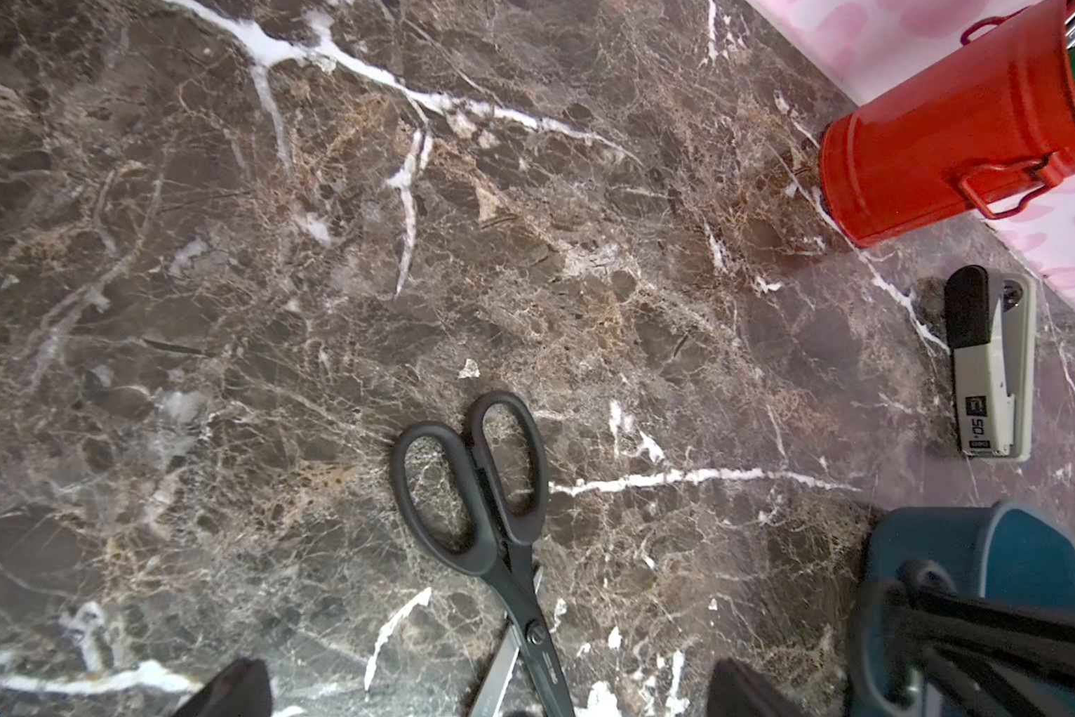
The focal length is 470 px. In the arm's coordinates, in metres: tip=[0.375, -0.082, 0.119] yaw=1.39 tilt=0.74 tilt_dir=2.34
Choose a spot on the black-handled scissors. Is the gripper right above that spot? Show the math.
Black-handled scissors: pixel (499, 555)
Spot straight below the gripper: (364, 582)
Error right in the image ≈ 0.056 m
Error up in the image ≈ 0.006 m
Image right, in the arm's axes = (cos(yaw), sin(yaw)) = (cos(1.39), sin(1.39)) = (0.180, 0.984)
Image up, in the arm's axes = (-sin(yaw), cos(yaw)) = (-0.984, 0.180)
Move = error right × image right + error up × image up = 0.056 × (0.180, 0.984) + 0.006 × (-0.984, 0.180) = (0.004, 0.056) m
New position = tip + move = (0.375, -0.082) + (0.004, 0.056) = (0.379, -0.026) m
Length of the move = √(0.004² + 0.056²) = 0.056 m
Lined up (within 0.02 m)? 0.056 ≥ 0.02, so no
